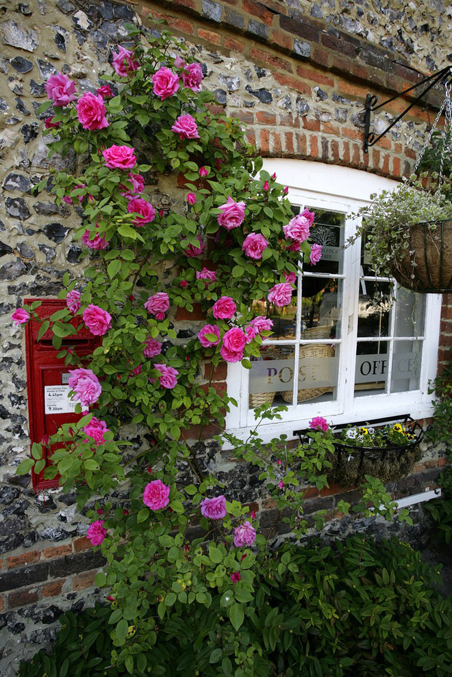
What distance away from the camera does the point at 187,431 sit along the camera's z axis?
218 cm

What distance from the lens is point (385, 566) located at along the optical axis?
2445 mm

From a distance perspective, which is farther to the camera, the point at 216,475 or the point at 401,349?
the point at 401,349

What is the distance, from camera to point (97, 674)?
1725 mm

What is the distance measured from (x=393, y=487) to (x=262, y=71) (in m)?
3.06

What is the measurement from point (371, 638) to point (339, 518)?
76cm

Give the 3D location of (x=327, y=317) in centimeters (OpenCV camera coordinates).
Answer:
(73, -15, 275)

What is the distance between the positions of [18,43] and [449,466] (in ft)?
13.4

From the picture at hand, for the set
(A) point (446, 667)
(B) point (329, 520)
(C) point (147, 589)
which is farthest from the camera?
(B) point (329, 520)

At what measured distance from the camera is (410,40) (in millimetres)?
2840

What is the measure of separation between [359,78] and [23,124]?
213 centimetres

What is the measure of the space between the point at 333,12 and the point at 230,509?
9.98ft

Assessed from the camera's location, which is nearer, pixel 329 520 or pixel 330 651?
pixel 330 651

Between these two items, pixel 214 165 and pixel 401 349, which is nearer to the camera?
pixel 214 165

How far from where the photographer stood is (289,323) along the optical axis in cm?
258

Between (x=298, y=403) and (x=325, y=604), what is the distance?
1.14m

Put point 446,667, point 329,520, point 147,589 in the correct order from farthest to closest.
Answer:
point 329,520, point 446,667, point 147,589

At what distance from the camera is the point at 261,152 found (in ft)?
7.29

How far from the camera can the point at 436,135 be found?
2943 millimetres

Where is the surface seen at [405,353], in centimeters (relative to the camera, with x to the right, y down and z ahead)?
(149, 12, 318)

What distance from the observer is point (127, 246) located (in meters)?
1.90

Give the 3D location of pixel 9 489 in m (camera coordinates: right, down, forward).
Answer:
(-1.03, 0.72, 1.83)

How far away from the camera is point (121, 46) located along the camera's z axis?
1.87 metres
